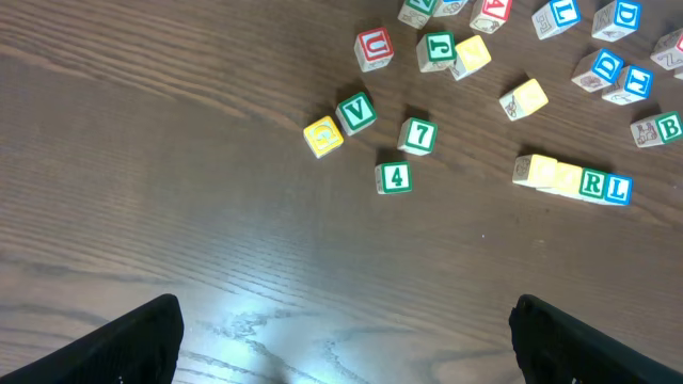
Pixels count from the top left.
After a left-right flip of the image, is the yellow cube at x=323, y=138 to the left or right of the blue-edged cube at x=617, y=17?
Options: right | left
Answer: right
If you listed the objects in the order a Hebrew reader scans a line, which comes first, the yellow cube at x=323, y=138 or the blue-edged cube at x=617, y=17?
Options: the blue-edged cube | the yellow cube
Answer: the blue-edged cube
